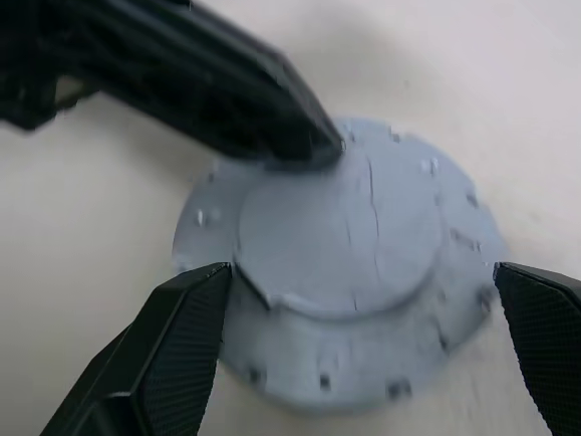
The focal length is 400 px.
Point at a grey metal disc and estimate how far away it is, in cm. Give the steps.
Location: (364, 259)
Opposite edges: (300, 174), (408, 394)
Apparent size = sqrt((408 - 300)^2 + (394 - 174)^2) = 245 px
True size ≈ 6.5 cm
Depth = focal length * true size / apparent size = 400 * 6.5 / 245 = 10.6 cm
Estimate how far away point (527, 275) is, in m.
0.086
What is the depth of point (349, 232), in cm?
10.6
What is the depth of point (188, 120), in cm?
10.3
